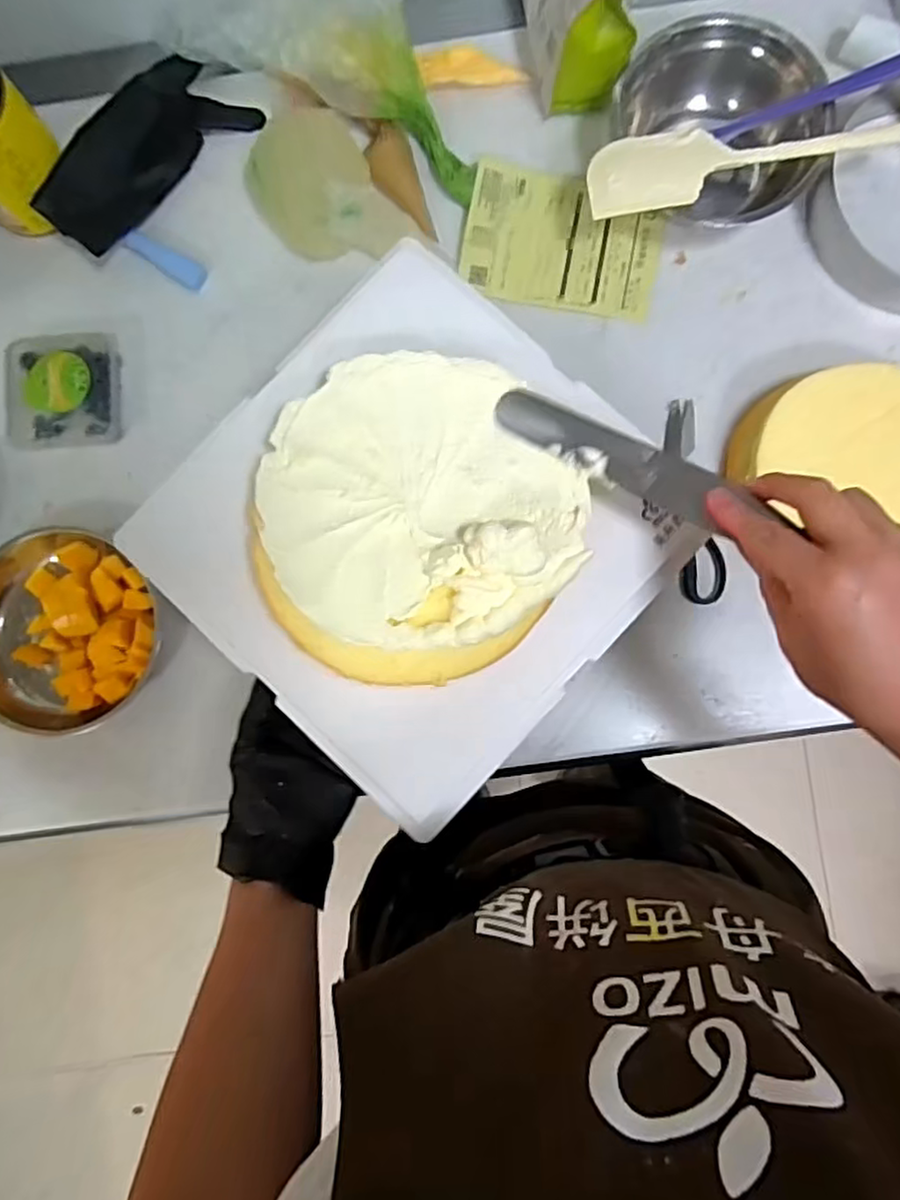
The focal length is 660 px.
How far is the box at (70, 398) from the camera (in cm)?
62.8
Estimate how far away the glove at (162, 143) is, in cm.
64.0
